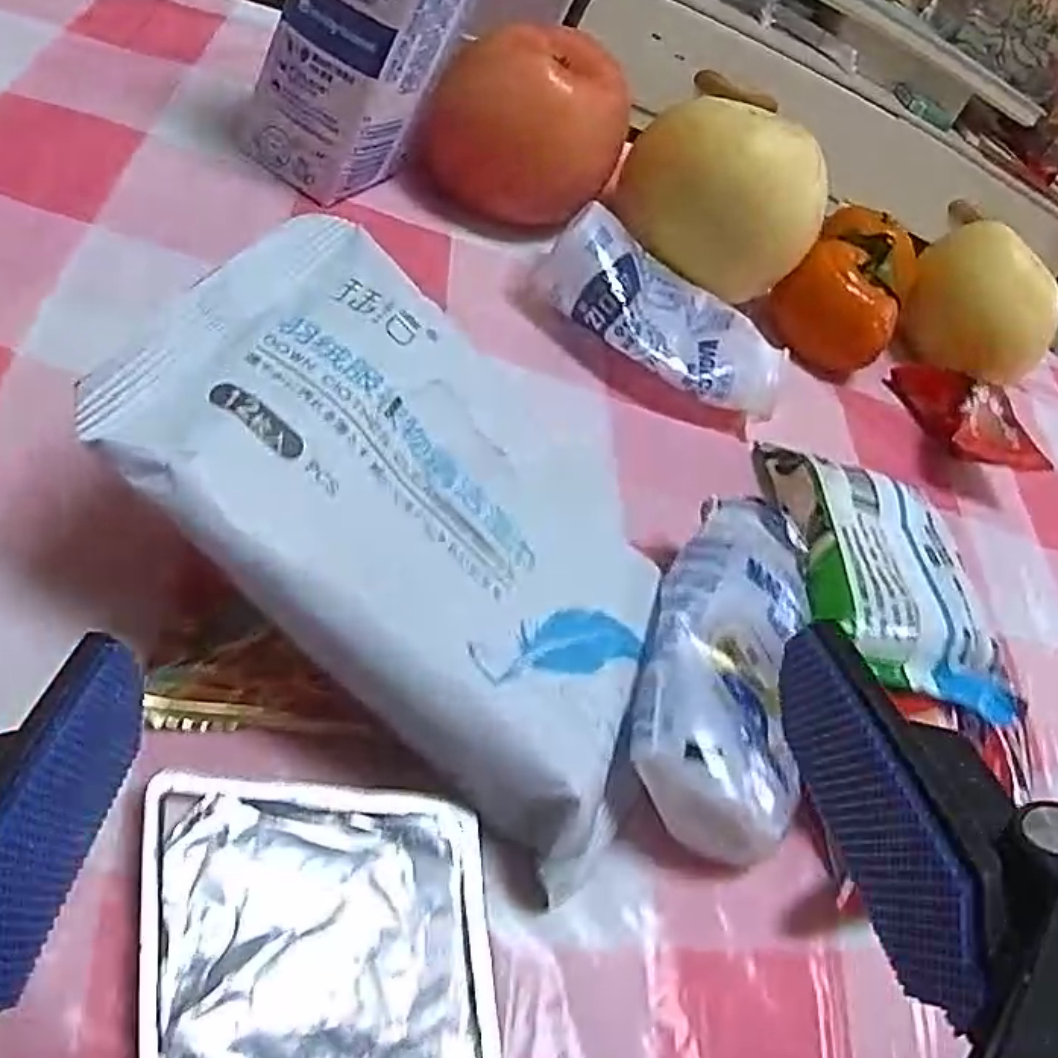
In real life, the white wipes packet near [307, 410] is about 0.119 m long.
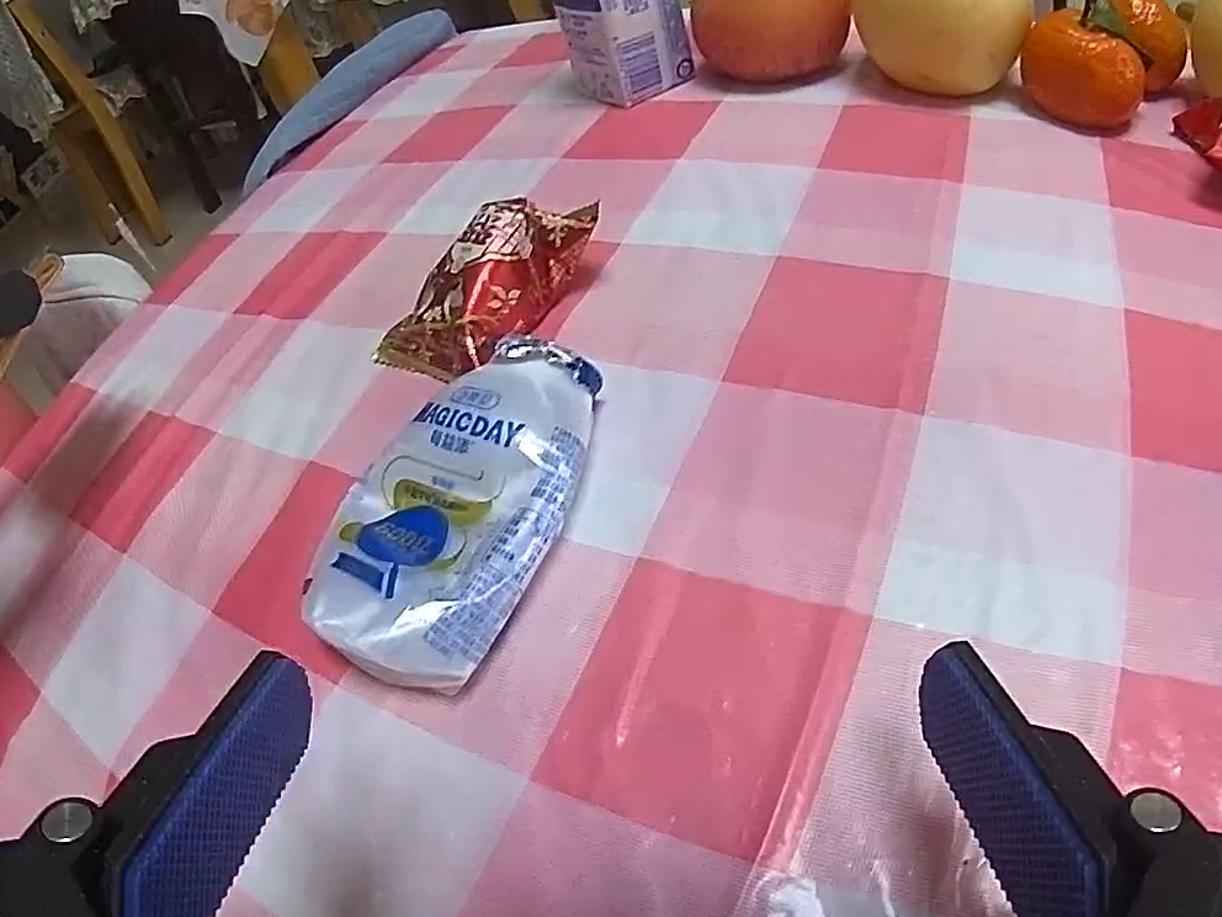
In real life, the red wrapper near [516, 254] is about 0.063 m long.
